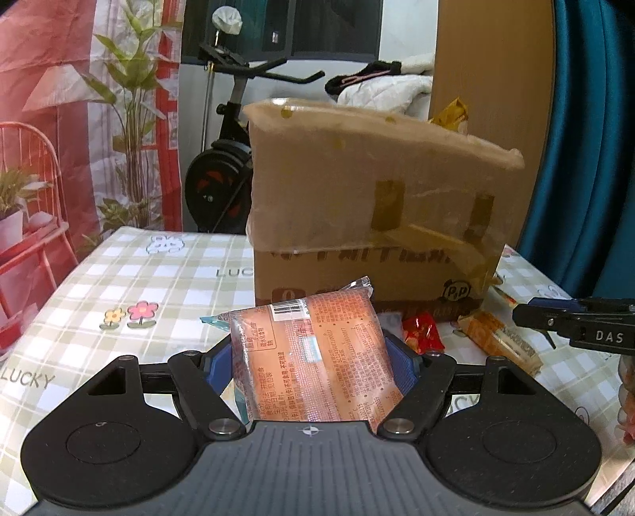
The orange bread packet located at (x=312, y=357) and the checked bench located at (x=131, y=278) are 14.7 inches apart.
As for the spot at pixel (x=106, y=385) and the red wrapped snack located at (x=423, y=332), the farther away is the red wrapped snack located at (x=423, y=332).
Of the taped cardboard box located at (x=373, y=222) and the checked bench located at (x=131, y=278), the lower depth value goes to the taped cardboard box.
